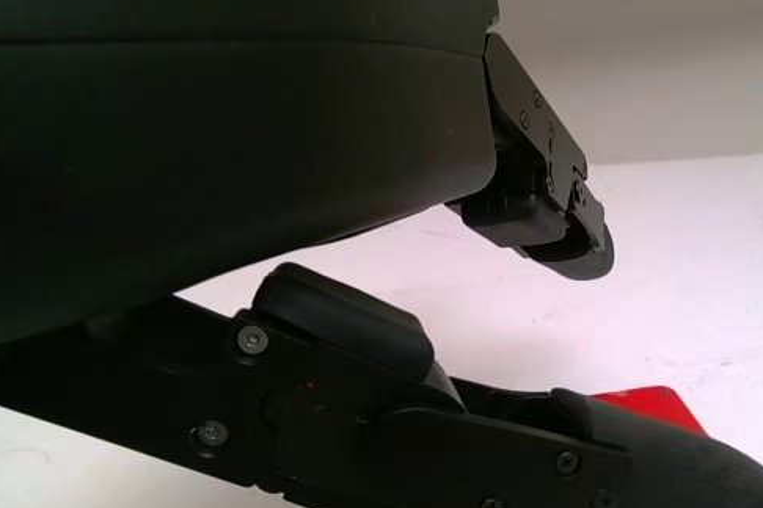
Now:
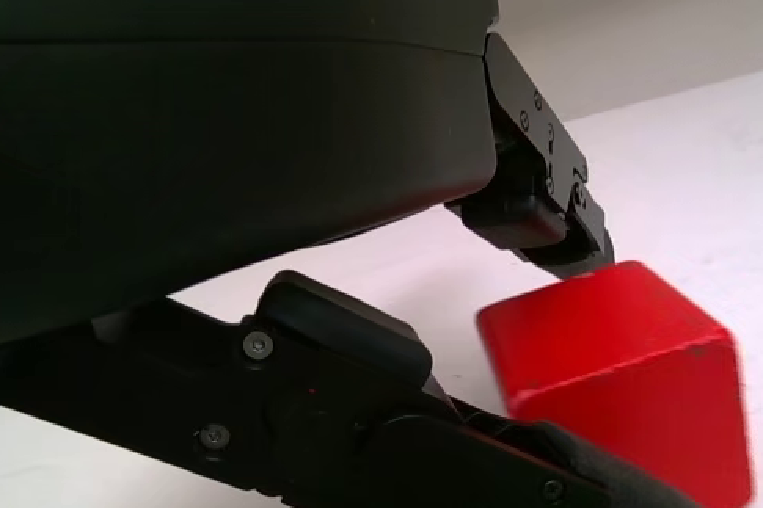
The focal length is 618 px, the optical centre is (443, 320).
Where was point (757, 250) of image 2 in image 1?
out of view
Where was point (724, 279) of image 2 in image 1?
[739, 391]
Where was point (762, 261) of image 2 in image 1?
out of view
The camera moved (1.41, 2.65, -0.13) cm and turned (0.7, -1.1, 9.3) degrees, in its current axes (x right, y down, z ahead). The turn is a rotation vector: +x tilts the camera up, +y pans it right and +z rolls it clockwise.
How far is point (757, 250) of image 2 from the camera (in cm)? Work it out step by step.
In image 1: out of view, so can't triangulate
Depth by eye ≈ 24.3 cm
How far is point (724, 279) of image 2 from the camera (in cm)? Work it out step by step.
In image 1: (739, 391)
Lens distortion: small
Corrected for the turn = (739, 391) rotated by (-0.7, 1.1, -9.3) degrees = (762, 349)
Shift in y = 349 − 279 = 70 px
Pixels from centre = 349 − 320 = 29 px
Depth = (focal length × move down − pixels from centre × move ahead) / shift = (618 × 2.65 − 29 × (-0.13)) / 70 = (1637.7 − (-3.77)) / 70 = 1641.47 / 70 = 23.4 cm
